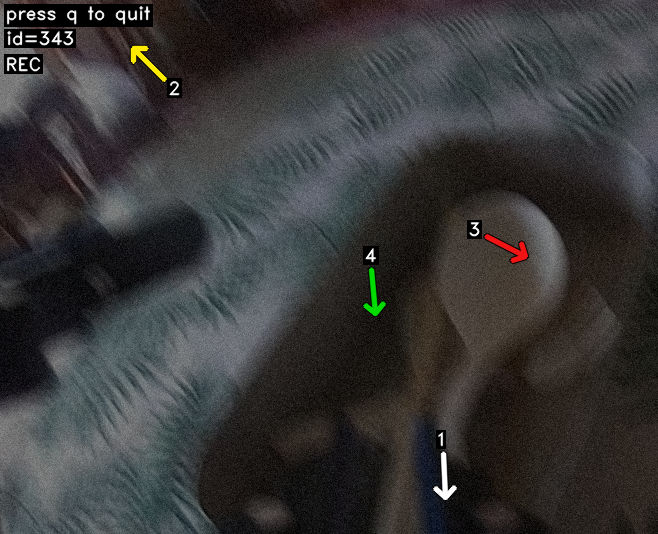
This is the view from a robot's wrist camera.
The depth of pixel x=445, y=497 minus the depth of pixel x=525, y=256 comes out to -4 inches.
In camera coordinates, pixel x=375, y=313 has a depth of 9 inches.
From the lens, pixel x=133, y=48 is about 65 inches away.
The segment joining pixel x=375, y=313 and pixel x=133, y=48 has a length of 76 inches.
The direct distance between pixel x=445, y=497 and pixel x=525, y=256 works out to 5 inches.
